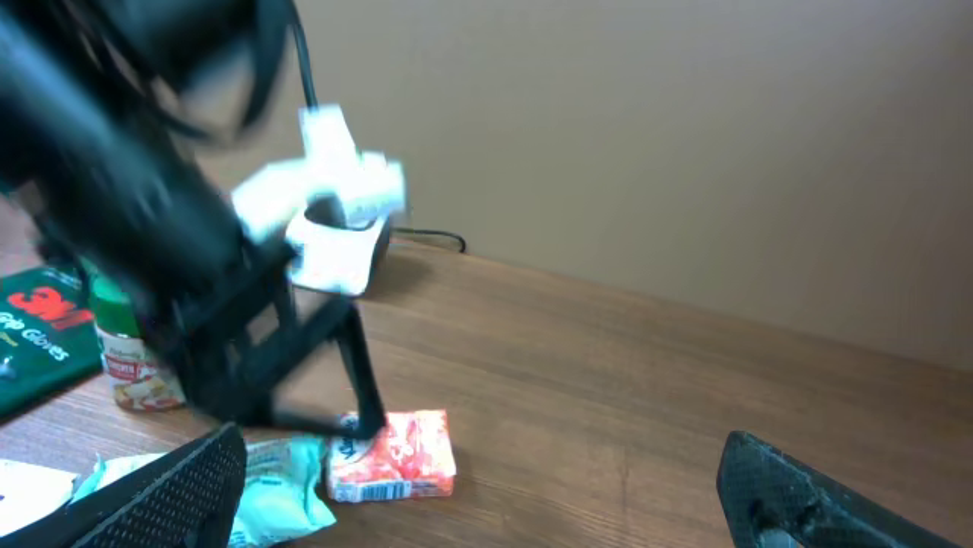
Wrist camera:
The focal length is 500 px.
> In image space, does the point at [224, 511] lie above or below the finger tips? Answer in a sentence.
The point at [224, 511] appears below the finger tips in the picture.
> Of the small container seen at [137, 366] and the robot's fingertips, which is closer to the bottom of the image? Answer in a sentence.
The robot's fingertips are nearer the bottom of the image than the small container seen at [137, 366].
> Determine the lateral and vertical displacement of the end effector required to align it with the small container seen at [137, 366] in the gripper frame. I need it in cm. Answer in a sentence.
In gripper coordinates, pointing the fingers straight at the small container seen at [137, 366] calls for a shift of 21.4 centimeters left and 10.7 centimeters down.
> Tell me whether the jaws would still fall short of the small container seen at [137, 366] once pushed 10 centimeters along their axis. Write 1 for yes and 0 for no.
1
